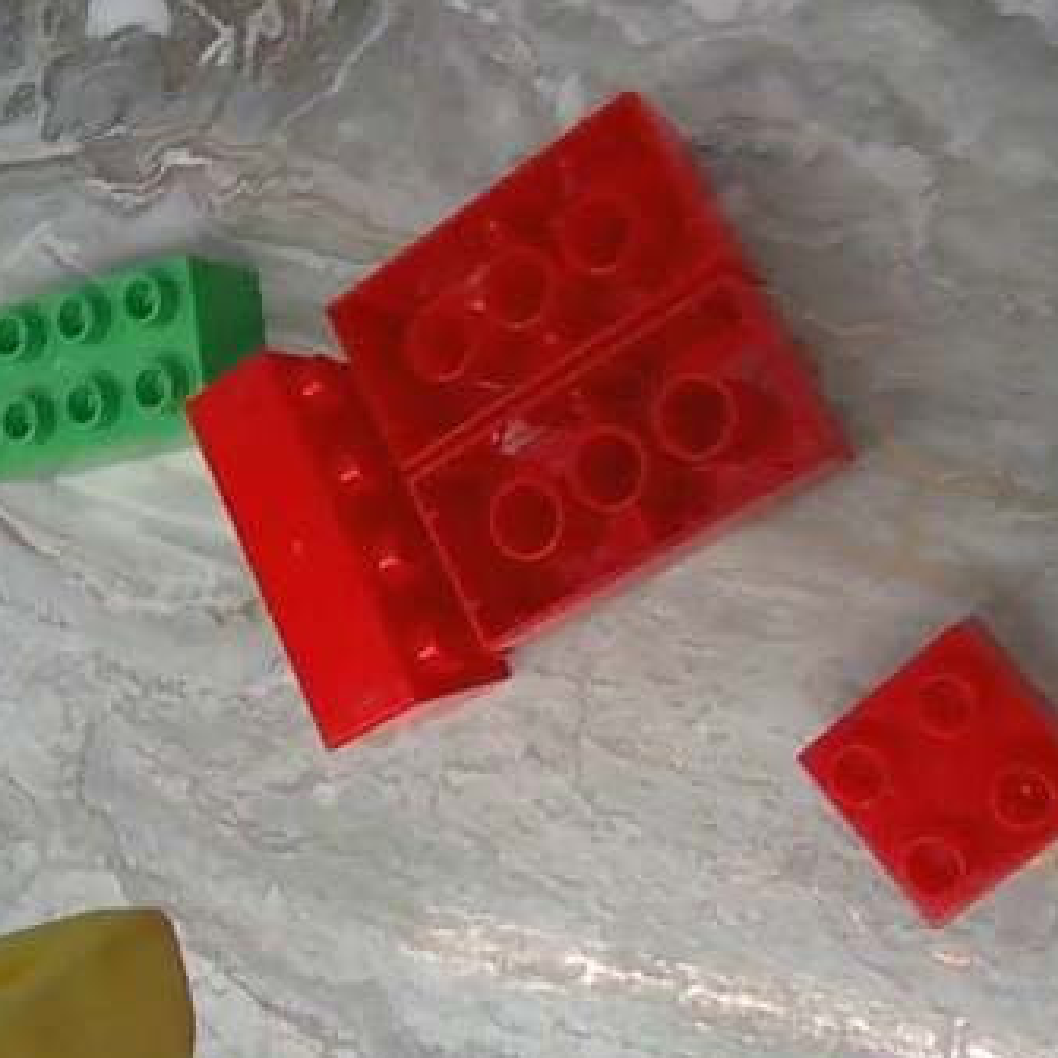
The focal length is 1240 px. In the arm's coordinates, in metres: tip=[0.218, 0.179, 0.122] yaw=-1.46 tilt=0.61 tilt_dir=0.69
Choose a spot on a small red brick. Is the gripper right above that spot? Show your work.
Small red brick: pixel (952, 769)
Spot straight below the gripper: (928, 777)
Error right in the image ~ 0.004 m
Error up in the image ~ 0.001 m
Image right, in the arm's axes = (cos(yaw), sin(yaw)) = (cos(-1.46), sin(-1.46)) = (0.111, -0.994)
Image up, in the arm's axes = (-sin(yaw), cos(yaw)) = (0.994, 0.111)
Move = error right * image right + error up * image up = 0.004 * (0.111, -0.994) + 0.001 * (0.994, 0.111) = (0.001, -0.004) m
New position = tip + move = (0.218, 0.179) + (0.001, -0.004) = (0.219, 0.175) m
Length of the move = sqrt(0.001**2 + (-0.004)**2) = 0.004 m
Lined up (within 0.02 m)? 0.004 < 0.02, so yes
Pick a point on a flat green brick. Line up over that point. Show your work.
Flat green brick: pixel (93, 361)
Spot straight below the gripper: (928, 777)
Error right in the image ~ -0.151 m
Error up in the image ~ 0.071 m
Image right, in the arm's axes = (cos(yaw), sin(yaw)) = (cos(-1.46), sin(-1.46)) = (0.111, -0.994)
Image up, in the arm's axes = (-sin(yaw), cos(yaw)) = (0.994, 0.111)
Move = error right * image right + error up * image up = -0.151 * (0.111, -0.994) + 0.071 * (0.994, 0.111) = (0.054, 0.158) m
New position = tip + move = (0.218, 0.179) + (0.054, 0.158) = (0.272, 0.337) m
Length of the move = sqrt(0.054**2 + 0.158**2) = 0.167 m
Lined up to begin with (within 0.02 m)? 0.167 >= 0.02, so no
